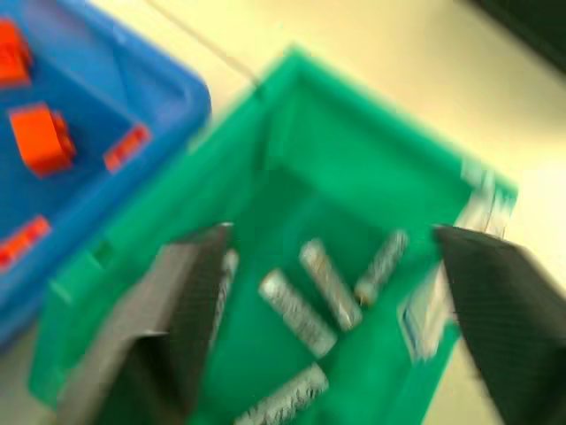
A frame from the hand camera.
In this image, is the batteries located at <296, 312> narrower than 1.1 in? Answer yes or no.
Yes.

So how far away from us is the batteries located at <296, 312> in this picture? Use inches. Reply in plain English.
The distance from the camera to the batteries located at <296, 312> is 7.7 in.

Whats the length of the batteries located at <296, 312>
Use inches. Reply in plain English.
End to end, the batteries located at <296, 312> spans about 2.1 in.

